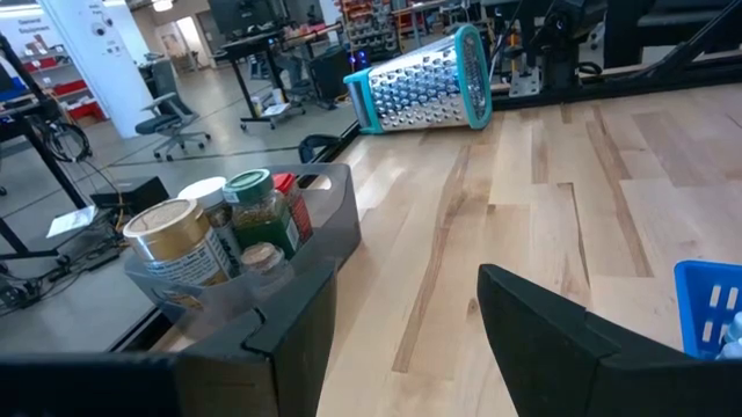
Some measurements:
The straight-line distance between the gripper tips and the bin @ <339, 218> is 26.1cm.
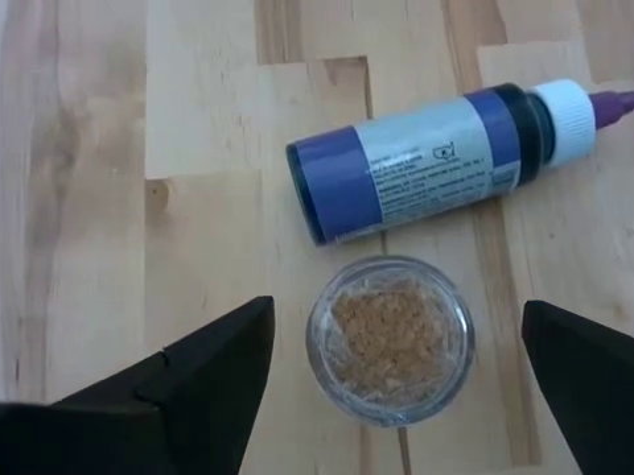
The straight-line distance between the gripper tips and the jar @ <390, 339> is 1.9cm.
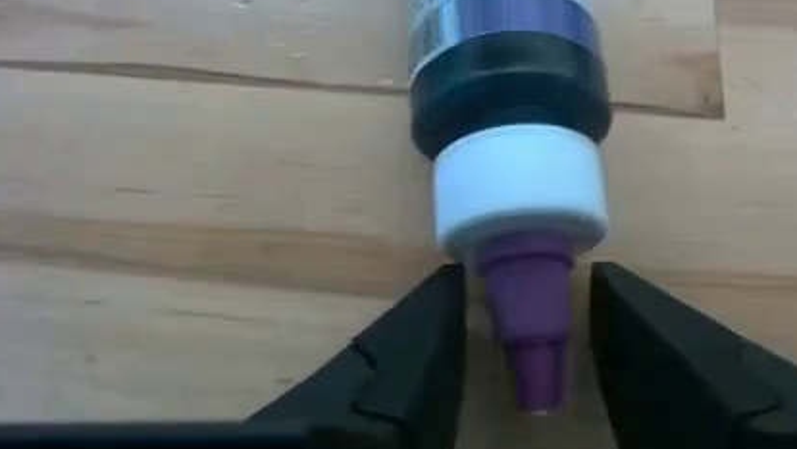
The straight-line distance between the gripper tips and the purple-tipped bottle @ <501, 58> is 4.2cm.
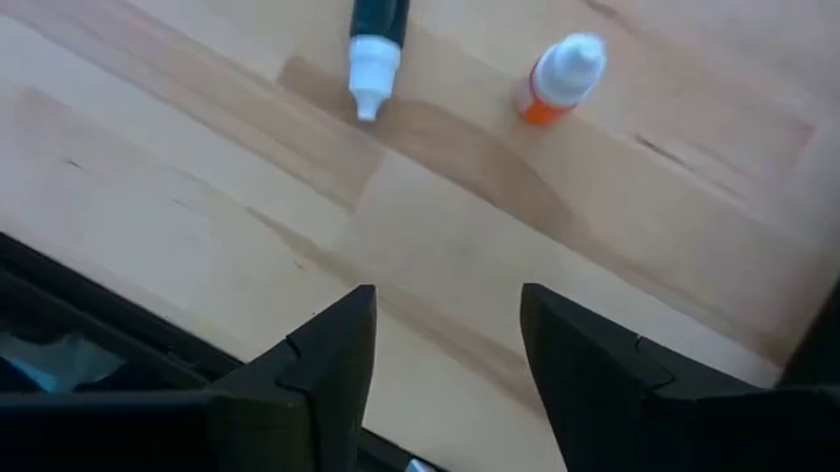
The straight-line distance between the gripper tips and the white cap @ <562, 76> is 7.6cm.
